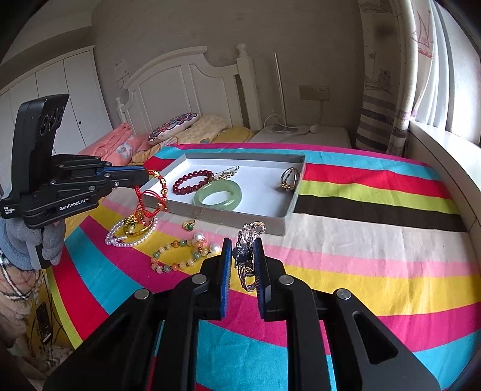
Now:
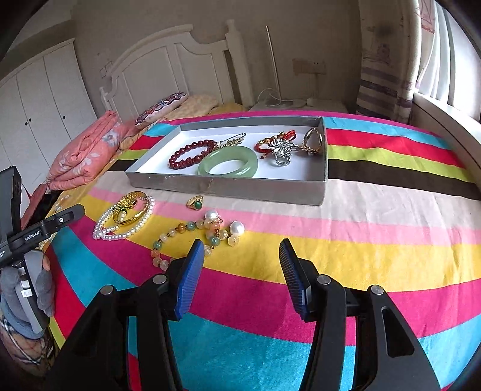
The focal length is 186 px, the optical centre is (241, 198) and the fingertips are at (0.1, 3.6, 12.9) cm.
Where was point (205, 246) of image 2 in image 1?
[190, 258]
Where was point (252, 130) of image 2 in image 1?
[245, 163]
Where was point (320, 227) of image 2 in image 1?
[279, 253]
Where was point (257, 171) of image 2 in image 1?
[240, 203]
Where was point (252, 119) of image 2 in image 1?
[246, 153]
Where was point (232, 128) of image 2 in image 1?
[229, 160]
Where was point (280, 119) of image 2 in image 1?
[269, 155]
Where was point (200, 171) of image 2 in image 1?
[195, 201]
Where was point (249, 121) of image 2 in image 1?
[244, 155]
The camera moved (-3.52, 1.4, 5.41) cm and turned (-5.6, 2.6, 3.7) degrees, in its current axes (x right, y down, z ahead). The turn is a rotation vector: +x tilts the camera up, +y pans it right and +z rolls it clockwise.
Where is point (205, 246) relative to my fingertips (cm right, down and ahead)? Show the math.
In image 1: (190, 258)
Lens distortion: too large to triangulate
Depth by eye: about 15.7 cm
Right of the camera: about -3.2 cm
Down from the camera: about 4.2 cm
Offset = (right, down, depth) - fingertips = (-3.2, 4.2, 15.7) - (0.1, 3.6, 12.9) = (-3.3, 0.6, 2.8) cm
Between the fingers? no
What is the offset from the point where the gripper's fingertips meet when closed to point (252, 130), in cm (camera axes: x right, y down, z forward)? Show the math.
In image 1: (245, 163)
Lens distortion: too large to triangulate
Depth by eye: about 31.7 cm
Right of the camera: about 1.9 cm
Down from the camera: about -12.3 cm
Offset = (right, down, depth) - fingertips = (1.9, -12.3, 31.7) - (0.1, 3.6, 12.9) = (1.8, -15.9, 18.8) cm
Between the fingers? no
